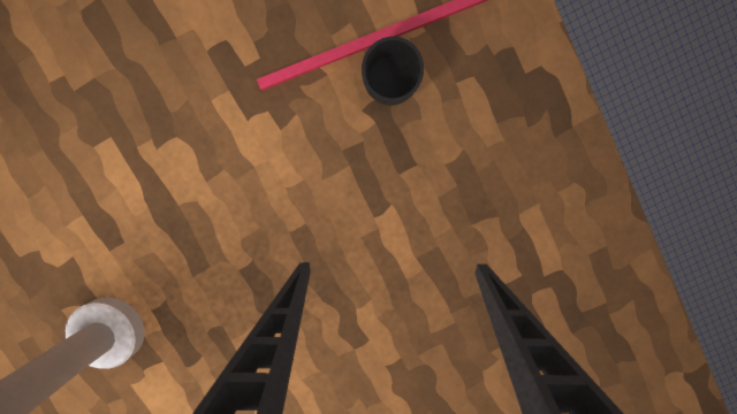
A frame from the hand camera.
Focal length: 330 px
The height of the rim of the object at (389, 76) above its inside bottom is 4.2 centimetres.
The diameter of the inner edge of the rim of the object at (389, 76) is 5.7 centimetres.
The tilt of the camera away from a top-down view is 8 degrees.
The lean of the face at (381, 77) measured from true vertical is 90 degrees.
